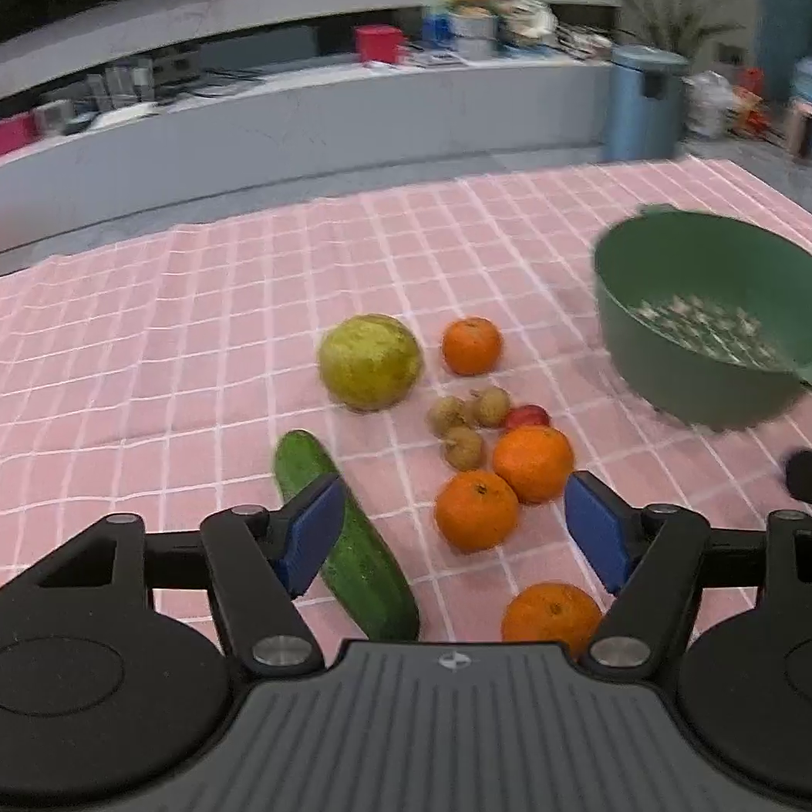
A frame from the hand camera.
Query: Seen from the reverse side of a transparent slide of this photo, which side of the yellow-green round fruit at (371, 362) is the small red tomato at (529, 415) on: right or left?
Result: left
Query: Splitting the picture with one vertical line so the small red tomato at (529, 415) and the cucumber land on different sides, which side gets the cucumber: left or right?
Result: left
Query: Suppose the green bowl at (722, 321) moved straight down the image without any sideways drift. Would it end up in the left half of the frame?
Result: no
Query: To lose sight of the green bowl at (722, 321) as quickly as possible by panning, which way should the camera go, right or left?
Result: left
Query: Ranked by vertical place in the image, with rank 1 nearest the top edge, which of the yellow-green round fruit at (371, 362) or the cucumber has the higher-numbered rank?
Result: the cucumber
